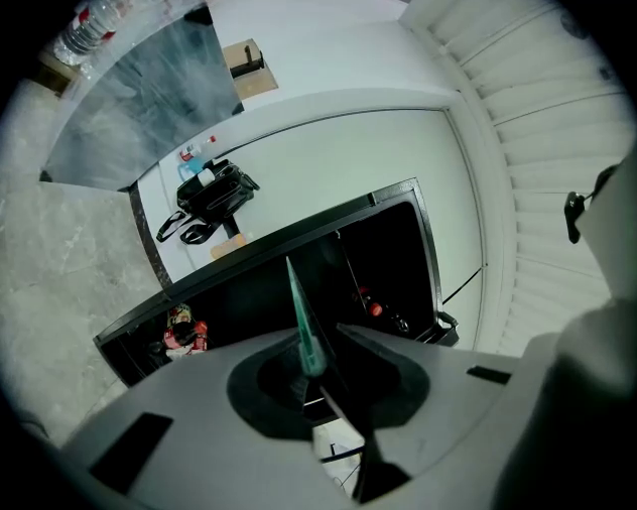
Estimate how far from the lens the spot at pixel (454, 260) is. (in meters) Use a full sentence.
The picture puts the spot at pixel (454, 260) at a depth of 1.105 meters.

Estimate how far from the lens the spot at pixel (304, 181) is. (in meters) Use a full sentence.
The picture puts the spot at pixel (304, 181) at a depth of 0.833 meters.

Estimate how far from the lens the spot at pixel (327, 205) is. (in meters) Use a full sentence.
The picture puts the spot at pixel (327, 205) at a depth of 0.870 meters.

